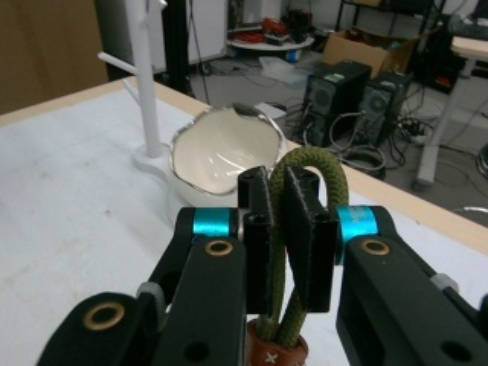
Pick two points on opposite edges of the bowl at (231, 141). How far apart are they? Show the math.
Actual size ≈ 12.5 cm
Opposite edges: (180, 194), (261, 113)
Size in pixels = √((261 − 180)² + (194 − 113)²) = 115 px
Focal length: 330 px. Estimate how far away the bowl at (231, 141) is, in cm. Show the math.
Depth = focal length × actual size ÷ size in pixels = 330 × 12.5 ÷ 115 = 35.9 cm
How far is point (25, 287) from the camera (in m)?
0.311
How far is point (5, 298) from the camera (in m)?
0.302
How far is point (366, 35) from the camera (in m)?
2.614
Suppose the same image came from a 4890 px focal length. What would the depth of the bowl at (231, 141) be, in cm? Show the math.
Depth = focal length × actual size ÷ size in pixels = 4890 × 12.5 ÷ 115 = 531.5 cm
